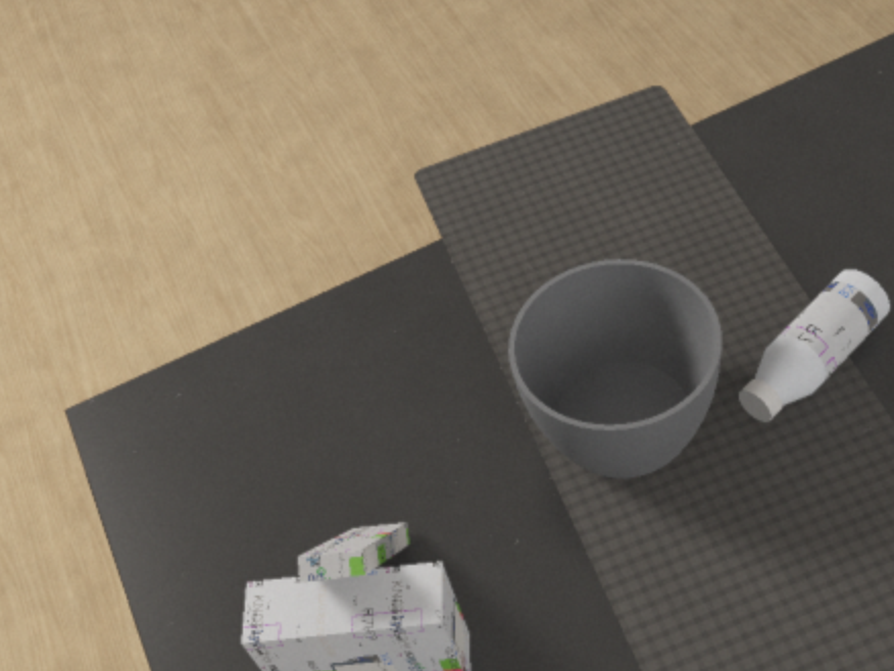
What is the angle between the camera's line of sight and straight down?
Approx. 39 deg
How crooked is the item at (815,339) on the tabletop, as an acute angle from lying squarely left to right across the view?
Approx. 44 deg
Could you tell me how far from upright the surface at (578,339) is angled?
Approx. 16 deg
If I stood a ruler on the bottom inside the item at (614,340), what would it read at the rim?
Approx. 94mm
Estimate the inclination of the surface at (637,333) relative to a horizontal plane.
Approx. 73 deg
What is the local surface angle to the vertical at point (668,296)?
Approx. 6 deg
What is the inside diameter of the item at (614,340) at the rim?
Approx. 141mm
